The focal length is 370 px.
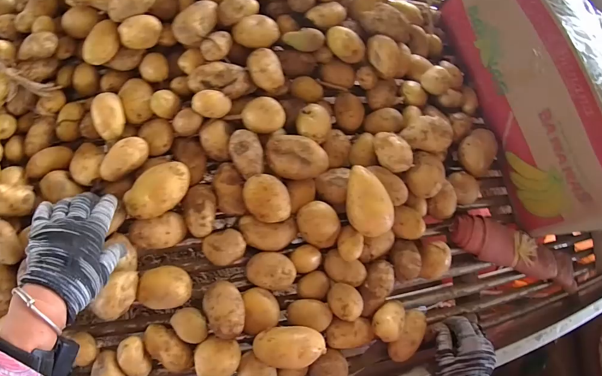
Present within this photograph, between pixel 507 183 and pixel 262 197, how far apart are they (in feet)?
1.390

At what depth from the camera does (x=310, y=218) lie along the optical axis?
41.0 centimetres

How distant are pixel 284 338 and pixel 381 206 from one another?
17.8cm

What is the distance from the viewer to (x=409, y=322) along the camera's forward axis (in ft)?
1.405

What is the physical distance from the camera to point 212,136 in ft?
1.367

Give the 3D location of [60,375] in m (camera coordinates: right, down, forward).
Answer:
(-0.229, 0.177, 0.265)

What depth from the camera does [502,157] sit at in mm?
552

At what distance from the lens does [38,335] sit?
22.8 cm

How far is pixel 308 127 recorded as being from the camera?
43.7 cm

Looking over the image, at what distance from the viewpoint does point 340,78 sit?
0.489 meters

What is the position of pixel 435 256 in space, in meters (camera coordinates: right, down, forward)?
(0.176, 0.079, 0.451)

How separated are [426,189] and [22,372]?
0.479 meters

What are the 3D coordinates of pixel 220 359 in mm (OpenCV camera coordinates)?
(-83, 184, 358)

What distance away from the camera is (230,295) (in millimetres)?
377

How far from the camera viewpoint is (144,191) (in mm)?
363
